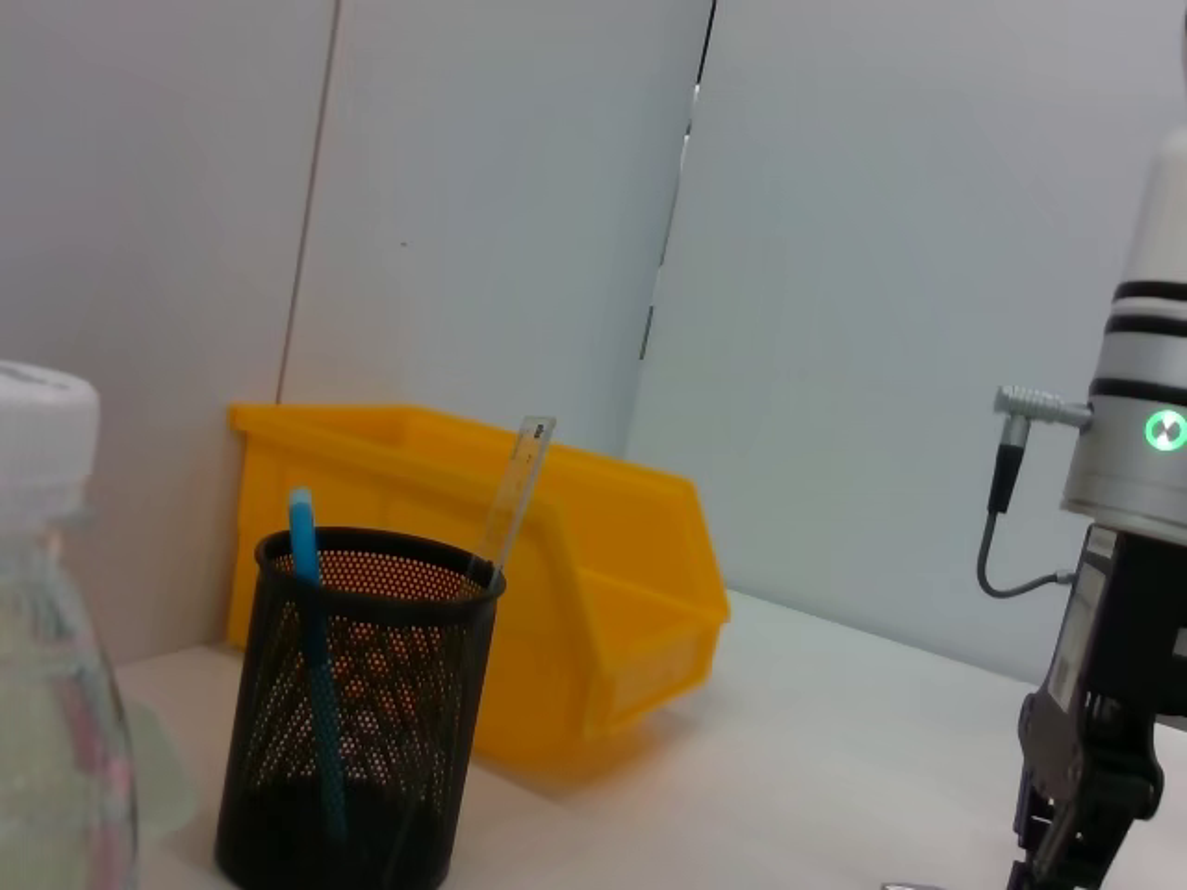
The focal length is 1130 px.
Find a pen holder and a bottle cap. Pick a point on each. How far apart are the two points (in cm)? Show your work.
Pen holder: pixel (355, 709), depth ≈ 34.3 cm
Bottle cap: pixel (41, 431), depth ≈ 14.5 cm
Gap in the image plane ≈ 8.1 cm
Depth gap = 34.3 - 14.5 = 19.8 cm
Straight-line distance = sqrt(gap in the image plane^2 + depth gap^2) = sqrt(8.1^2 + 19.8^2) = 21.4 cm
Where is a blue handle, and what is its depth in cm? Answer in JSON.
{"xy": [303, 533], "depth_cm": 34.8}
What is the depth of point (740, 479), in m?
0.884
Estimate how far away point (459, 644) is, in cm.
35.0
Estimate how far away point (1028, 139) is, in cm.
77.4
